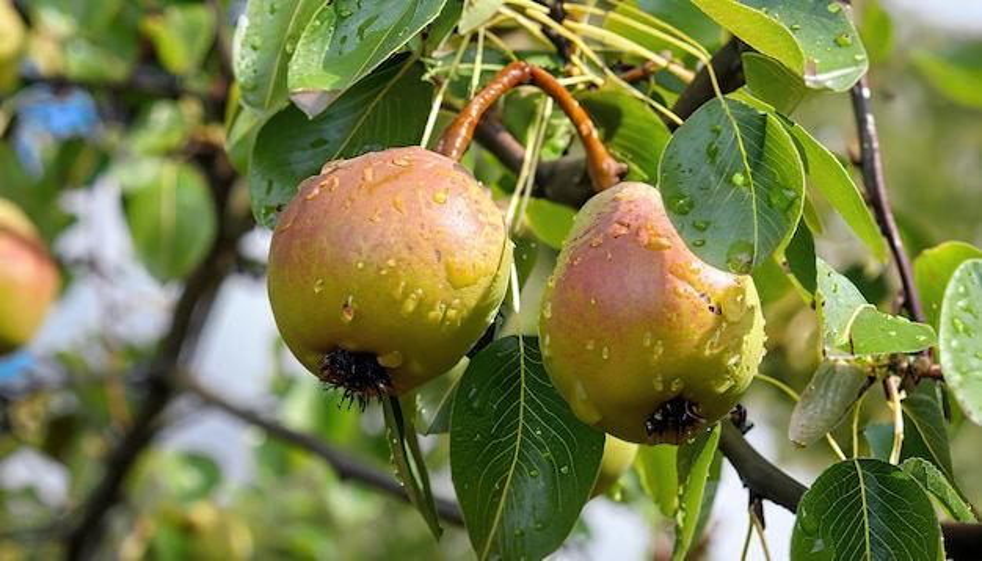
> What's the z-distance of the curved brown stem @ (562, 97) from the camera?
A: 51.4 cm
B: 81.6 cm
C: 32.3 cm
A
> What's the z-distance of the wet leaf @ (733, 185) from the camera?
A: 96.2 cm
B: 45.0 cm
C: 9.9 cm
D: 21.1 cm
B
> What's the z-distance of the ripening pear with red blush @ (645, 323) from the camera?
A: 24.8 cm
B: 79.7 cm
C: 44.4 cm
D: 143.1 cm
C
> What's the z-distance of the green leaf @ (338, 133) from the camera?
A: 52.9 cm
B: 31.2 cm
A
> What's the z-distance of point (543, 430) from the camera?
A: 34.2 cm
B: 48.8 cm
B
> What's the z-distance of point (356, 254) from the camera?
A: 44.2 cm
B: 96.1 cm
A
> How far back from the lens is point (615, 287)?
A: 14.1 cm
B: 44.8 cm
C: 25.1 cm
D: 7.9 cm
B
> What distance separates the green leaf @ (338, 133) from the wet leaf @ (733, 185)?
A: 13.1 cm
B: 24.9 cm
A
